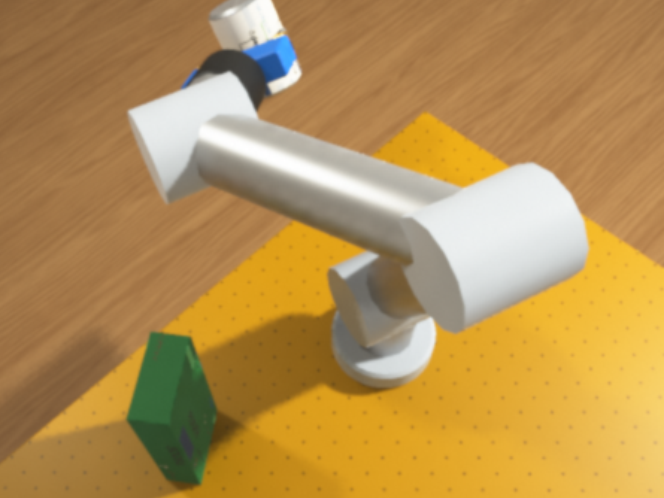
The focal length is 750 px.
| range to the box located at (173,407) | 65.4 centimeters. |
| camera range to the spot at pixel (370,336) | 75.0 centimeters. |
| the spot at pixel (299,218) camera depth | 60.8 centimeters. |
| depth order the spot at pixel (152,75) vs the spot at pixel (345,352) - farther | The spot at pixel (152,75). |
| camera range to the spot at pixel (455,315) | 51.9 centimeters. |
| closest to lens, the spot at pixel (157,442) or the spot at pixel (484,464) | The spot at pixel (157,442). |
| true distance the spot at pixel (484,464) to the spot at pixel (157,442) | 35.9 centimeters. |
